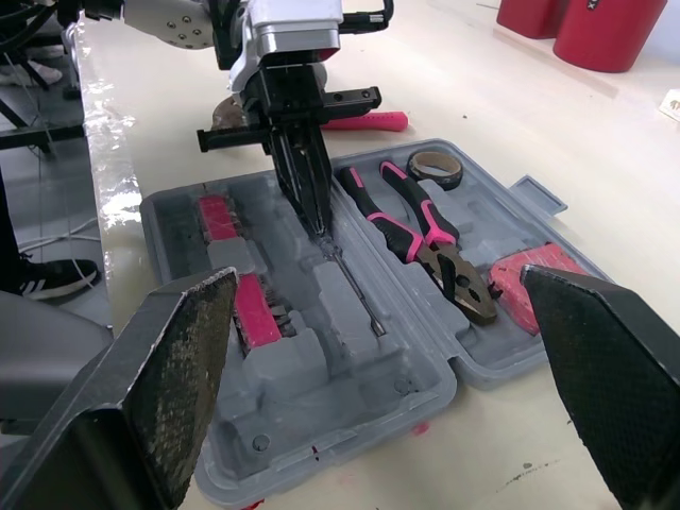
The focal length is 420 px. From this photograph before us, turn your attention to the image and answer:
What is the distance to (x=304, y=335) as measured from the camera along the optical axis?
0.206 m

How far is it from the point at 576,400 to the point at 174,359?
0.245 feet

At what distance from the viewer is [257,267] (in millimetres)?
236

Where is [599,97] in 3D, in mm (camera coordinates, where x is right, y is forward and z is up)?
(322, 510, 199)

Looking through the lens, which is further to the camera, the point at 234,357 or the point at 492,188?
the point at 492,188

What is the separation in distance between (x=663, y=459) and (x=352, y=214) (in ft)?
0.730

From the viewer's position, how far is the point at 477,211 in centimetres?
30.0

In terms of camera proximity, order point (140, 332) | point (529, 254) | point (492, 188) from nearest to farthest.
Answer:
1. point (140, 332)
2. point (529, 254)
3. point (492, 188)

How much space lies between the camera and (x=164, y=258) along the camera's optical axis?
0.228 meters

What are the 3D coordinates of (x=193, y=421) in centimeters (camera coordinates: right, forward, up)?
(-2.6, 7.2, -2.9)

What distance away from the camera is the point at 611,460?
2.74 inches

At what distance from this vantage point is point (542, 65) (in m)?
0.577

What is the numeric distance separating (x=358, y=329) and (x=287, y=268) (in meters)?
0.064

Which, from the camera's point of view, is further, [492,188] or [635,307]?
[492,188]

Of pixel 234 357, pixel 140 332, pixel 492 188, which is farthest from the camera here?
pixel 492 188

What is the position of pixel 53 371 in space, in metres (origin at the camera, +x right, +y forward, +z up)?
(-0.222, 0.316, -0.088)

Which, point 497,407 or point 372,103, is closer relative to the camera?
point 497,407

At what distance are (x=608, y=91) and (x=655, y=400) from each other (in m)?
0.597

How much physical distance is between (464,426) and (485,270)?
0.098m

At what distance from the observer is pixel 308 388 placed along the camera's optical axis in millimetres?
195

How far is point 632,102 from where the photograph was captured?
0.504 m

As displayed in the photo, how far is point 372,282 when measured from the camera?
23.1 centimetres

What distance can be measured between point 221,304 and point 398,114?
1.119 ft
